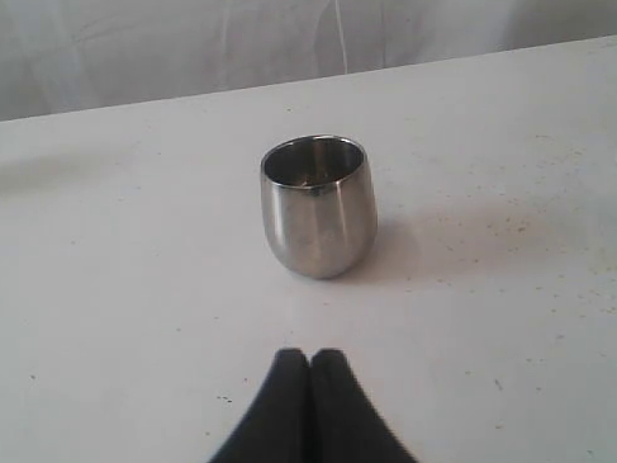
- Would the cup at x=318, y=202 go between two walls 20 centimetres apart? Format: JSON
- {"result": true}
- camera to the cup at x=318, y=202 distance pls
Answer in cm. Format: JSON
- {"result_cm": 36.0}
